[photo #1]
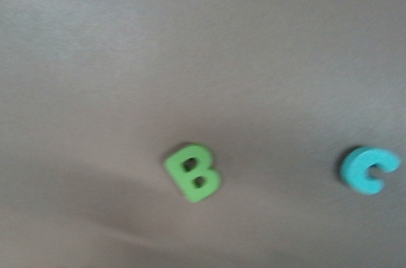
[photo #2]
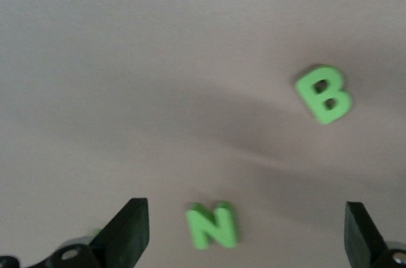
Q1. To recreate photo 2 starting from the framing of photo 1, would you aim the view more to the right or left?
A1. left

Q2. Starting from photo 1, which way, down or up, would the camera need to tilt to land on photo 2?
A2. down

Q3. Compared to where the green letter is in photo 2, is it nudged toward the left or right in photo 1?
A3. left

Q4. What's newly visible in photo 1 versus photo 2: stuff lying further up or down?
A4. up

